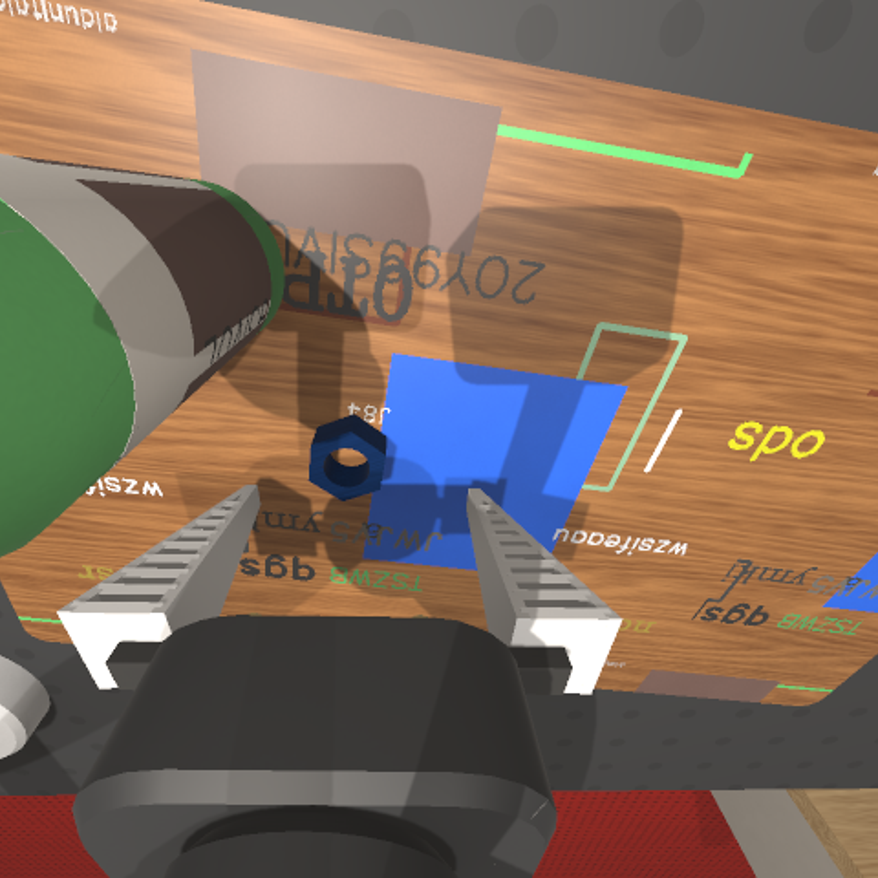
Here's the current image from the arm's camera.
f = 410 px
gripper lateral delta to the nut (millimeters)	left 8
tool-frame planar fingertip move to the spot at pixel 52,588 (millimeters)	left 150, down 61
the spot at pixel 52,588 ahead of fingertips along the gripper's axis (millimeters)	11
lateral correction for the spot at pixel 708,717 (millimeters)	right 204
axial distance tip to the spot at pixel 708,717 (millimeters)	15
